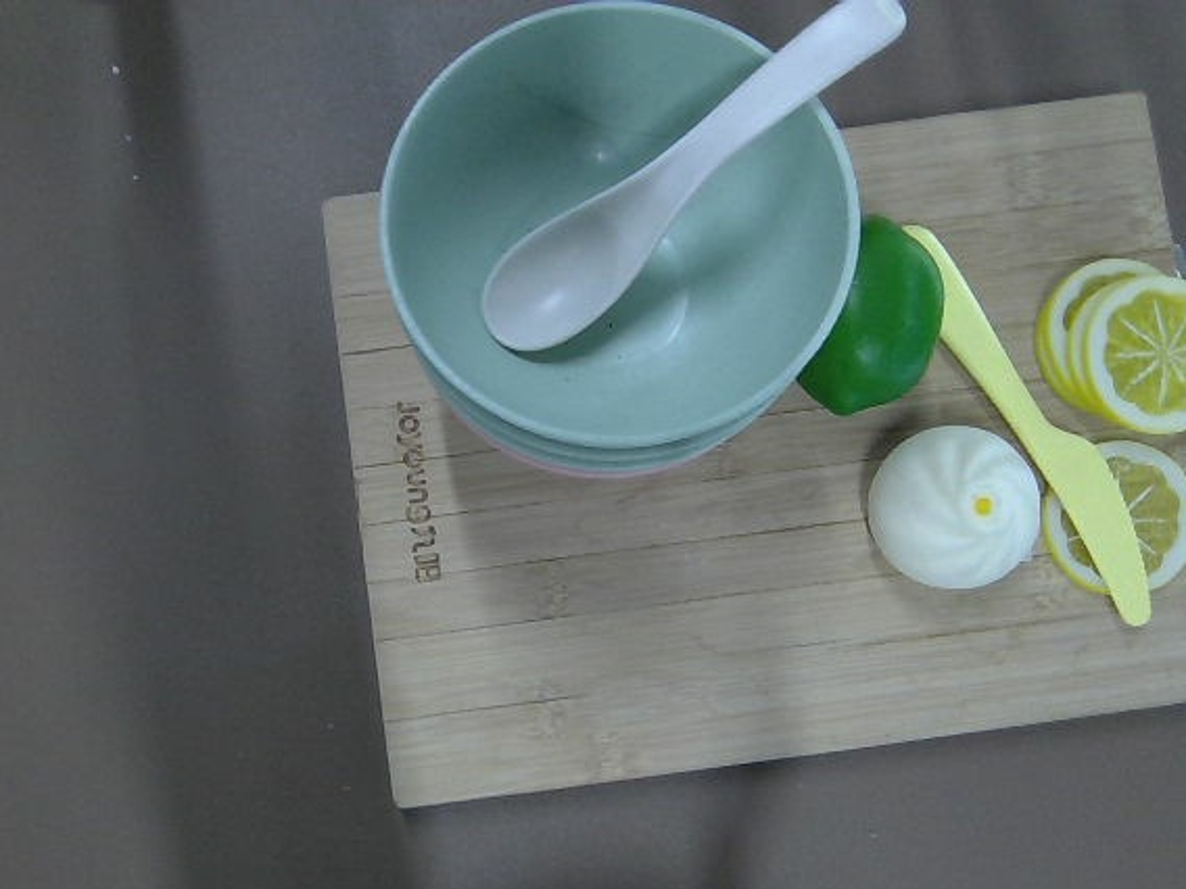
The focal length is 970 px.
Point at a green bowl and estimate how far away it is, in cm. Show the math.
Pixel: (748, 232)
Opposite edges: (452, 64), (775, 399)
Size in the image = √((775 − 452)² + (399 − 64)²) = 465 px
Physical size ≈ 13.7 cm
Distance = focal length × physical size / size in the image = 970 × 13.7 / 465 = 28.6 cm
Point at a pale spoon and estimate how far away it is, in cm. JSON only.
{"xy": [560, 282], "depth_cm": 31.6}
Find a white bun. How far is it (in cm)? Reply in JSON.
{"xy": [955, 508], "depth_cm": 34.0}
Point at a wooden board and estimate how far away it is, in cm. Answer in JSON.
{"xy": [685, 668], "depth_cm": 37.2}
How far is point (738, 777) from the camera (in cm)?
37.5
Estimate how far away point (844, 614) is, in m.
0.37
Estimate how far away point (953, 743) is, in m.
0.38
